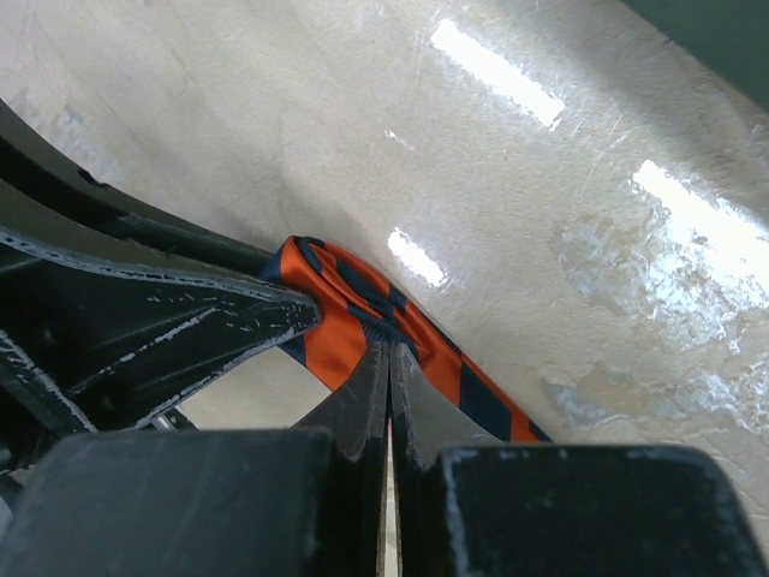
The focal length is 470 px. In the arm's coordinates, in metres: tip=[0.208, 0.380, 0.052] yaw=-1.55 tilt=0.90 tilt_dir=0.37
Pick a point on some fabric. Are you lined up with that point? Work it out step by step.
Fabric: pixel (367, 311)
Going straight down, the gripper lands at: (424, 339)
Offset right in the image ≈ -0.017 m
Offset up in the image ≈ 0.010 m
Image right, in the arm's axes = (cos(yaw), sin(yaw)) = (cos(-1.55), sin(-1.55)) = (0.021, -1.000)
Image up, in the arm's axes = (-sin(yaw), cos(yaw)) = (1.000, 0.021)
Move = offset right × image right + offset up × image up = -0.017 × (0.021, -1.000) + 0.010 × (1.000, 0.021) = (0.010, 0.017) m
New position = tip + move = (0.208, 0.380) + (0.010, 0.017) = (0.218, 0.397) m
Length of the move = √(0.010² + 0.017²) = 0.01972 m
Lined up (within 0.02 m)? 0.01972 < 0.02, so yes
